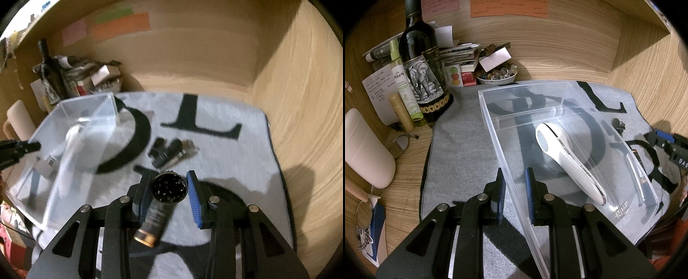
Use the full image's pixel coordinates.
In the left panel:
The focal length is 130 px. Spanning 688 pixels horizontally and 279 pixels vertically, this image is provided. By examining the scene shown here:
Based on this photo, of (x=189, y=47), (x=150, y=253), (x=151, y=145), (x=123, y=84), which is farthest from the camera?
(x=123, y=84)

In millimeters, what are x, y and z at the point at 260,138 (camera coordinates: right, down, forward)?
(195, -7, 229)

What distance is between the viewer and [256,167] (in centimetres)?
18.8

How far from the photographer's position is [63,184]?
147 millimetres

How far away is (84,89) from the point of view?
34.2cm

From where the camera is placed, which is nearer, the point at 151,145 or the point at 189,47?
the point at 151,145

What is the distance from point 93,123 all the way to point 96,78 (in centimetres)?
16.9

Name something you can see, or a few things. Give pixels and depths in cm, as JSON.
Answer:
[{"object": "bin", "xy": [64, 119], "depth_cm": 26.1}, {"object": "grey lettered mat", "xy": [235, 154], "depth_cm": 21.2}, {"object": "dark cylindrical tube", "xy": [157, 214], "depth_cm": 14.2}]

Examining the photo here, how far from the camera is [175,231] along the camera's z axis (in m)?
0.134

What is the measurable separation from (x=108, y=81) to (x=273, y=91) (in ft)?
1.485

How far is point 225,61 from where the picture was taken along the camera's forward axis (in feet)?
0.991

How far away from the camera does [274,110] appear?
20.8 centimetres

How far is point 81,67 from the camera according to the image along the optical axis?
0.961ft

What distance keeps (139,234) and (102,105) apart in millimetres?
250

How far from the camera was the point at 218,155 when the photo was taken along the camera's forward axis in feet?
0.702

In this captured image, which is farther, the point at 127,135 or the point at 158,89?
the point at 158,89

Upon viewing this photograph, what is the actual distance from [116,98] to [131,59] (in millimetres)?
142

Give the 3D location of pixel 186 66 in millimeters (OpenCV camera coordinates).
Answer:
(55, -224, 344)
